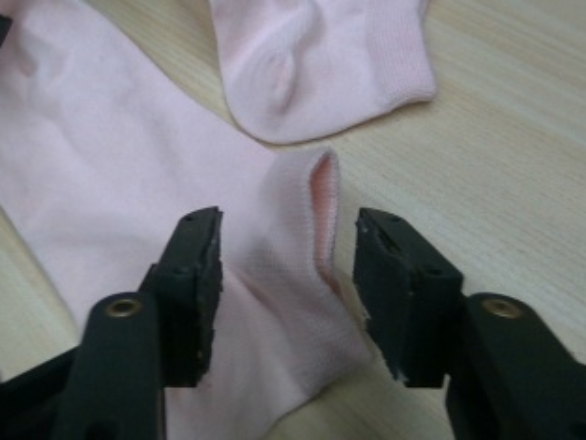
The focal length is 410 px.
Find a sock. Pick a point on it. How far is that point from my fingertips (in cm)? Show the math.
Where the fingertips would meet: at (286, 238), depth ~ 11.2 cm
Sock: at (324, 60), depth ~ 14.6 cm
Ahead = object depth - fingertip depth = 14.6 - 11.2 = 3.4 cm
Right of the fingertips ~ 1.7 cm
Down from the fingertips ~ -6.2 cm
Distance = sqrt(ahead**2 + right**2 + down**2) = sqrt(3.4**2 + 1.7**2 + (-6.2)**2) = 7.3 cm
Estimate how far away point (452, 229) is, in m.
0.123
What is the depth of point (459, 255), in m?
0.120
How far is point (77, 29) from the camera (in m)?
0.170
